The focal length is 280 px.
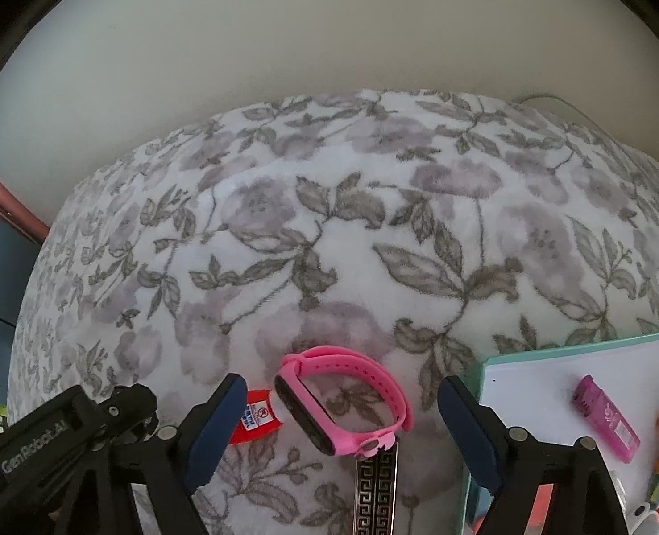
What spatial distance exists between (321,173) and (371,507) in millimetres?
228

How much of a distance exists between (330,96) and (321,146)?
105mm

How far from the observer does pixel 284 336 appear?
0.525 ft

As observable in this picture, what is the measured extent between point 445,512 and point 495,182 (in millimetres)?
225

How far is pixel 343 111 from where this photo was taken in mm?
257

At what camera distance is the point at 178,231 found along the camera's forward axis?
0.230 meters

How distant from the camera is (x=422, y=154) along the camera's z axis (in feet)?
0.671

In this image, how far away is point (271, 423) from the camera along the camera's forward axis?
0.406ft

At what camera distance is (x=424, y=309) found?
0.485 ft

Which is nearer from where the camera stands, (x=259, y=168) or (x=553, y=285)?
(x=553, y=285)

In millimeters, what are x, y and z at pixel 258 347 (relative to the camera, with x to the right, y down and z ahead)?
(-44, 49, 160)

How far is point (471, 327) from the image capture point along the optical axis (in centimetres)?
13.7

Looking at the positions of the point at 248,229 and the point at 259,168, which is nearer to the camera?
the point at 248,229

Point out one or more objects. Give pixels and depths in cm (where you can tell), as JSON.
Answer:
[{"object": "gold-and-black patterned bar", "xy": [375, 500], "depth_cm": 9.5}, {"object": "teal-rimmed white tray", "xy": [540, 392], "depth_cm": 10.6}, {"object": "cream wall", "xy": [335, 45]}, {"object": "red tube", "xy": [256, 417], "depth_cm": 12.3}, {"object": "pink smart band", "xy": [344, 399]}, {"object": "pink lighter-like stick", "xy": [607, 424]}]

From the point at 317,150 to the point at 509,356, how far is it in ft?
0.705

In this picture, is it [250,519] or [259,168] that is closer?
[250,519]

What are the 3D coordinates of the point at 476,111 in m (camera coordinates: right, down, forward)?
(0.149, -0.169, 0.224)

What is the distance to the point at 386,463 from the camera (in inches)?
4.06
